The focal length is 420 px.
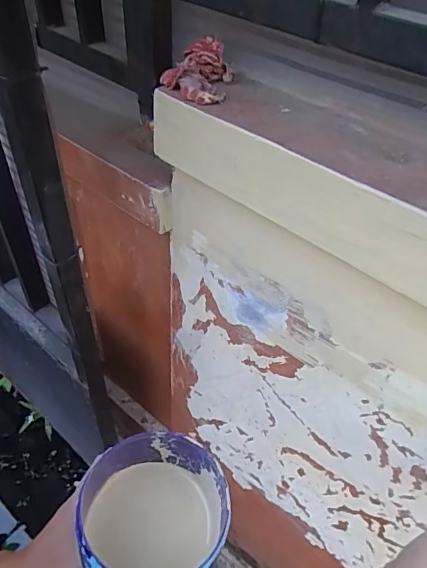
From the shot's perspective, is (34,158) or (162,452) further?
(34,158)

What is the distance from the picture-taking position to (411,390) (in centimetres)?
46.2

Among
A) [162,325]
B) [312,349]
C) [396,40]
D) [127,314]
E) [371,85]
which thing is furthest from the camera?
[127,314]

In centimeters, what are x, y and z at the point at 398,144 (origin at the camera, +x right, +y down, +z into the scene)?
(18.0, -13.6, 39.4)

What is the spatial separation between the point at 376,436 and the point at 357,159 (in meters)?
0.369

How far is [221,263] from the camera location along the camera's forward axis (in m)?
0.564

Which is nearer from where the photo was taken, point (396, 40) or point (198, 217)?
point (396, 40)

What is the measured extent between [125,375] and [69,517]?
32.66 inches

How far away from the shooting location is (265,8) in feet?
1.269

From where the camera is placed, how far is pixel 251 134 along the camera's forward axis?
38.6cm

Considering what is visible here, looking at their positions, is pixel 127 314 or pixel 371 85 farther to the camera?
pixel 127 314

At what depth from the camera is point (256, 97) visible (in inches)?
17.87

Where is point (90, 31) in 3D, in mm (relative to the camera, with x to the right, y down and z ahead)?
(-201, -416, 671)

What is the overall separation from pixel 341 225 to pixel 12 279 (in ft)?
2.142

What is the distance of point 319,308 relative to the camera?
0.484 metres

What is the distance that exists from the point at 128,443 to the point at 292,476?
52.8 cm

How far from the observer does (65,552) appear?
1.164 feet

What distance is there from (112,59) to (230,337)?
1.442ft

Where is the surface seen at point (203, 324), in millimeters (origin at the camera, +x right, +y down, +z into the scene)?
(-15, 65, 686)

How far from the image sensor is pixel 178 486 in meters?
0.380

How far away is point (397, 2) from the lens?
33.6 centimetres

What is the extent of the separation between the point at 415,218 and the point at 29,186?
0.407 metres

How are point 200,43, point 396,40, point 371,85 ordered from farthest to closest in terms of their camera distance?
point 200,43 > point 371,85 > point 396,40
